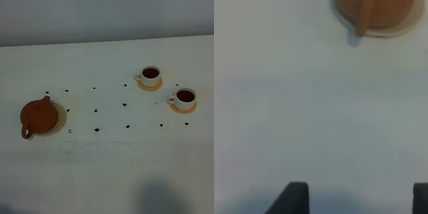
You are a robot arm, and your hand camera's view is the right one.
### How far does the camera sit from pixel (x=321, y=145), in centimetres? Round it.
36 centimetres

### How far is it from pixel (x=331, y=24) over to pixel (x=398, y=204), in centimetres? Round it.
21 centimetres

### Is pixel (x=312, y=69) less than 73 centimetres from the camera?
yes

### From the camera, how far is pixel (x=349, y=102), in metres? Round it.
0.38 metres

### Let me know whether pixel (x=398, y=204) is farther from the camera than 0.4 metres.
no

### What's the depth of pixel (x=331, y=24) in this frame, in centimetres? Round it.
43 centimetres

